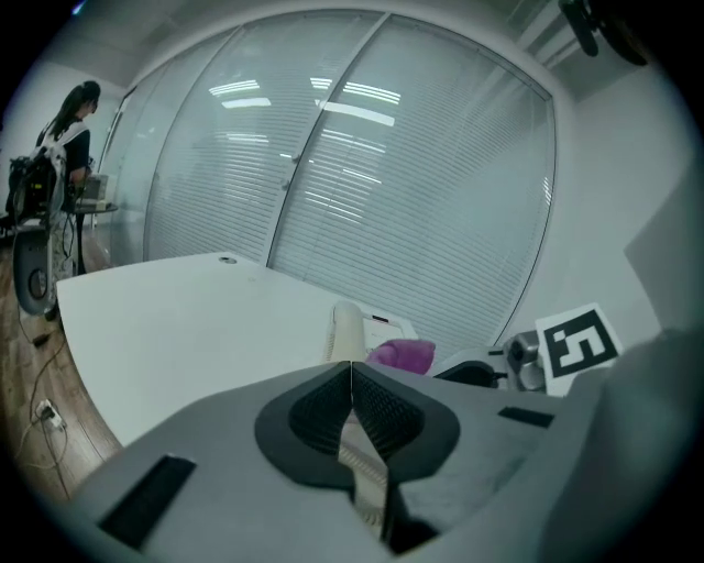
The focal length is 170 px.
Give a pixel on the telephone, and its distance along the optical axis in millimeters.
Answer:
(349, 328), 262 millimeters

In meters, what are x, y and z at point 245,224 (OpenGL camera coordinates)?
(-0.434, 0.231, -0.606)

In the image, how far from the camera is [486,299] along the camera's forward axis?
1.955ft

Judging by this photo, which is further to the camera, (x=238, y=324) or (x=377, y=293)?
(x=377, y=293)

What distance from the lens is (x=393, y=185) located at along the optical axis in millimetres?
544

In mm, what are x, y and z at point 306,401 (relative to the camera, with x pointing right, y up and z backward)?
(-19, -54, -63)

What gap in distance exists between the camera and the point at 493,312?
0.61 meters

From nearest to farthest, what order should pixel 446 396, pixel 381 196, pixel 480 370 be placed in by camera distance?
1. pixel 446 396
2. pixel 480 370
3. pixel 381 196

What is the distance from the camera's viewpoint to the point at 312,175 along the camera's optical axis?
558mm

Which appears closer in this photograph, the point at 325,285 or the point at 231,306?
the point at 231,306

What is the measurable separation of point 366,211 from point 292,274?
0.38m

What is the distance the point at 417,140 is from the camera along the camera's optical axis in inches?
19.36

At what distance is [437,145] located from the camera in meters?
0.49

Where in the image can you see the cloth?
(403, 354)

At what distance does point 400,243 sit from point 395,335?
37.1cm

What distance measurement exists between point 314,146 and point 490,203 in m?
0.72

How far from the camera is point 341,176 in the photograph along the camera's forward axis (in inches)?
21.76

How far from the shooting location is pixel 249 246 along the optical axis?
62.5cm

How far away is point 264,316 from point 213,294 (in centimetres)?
14.1
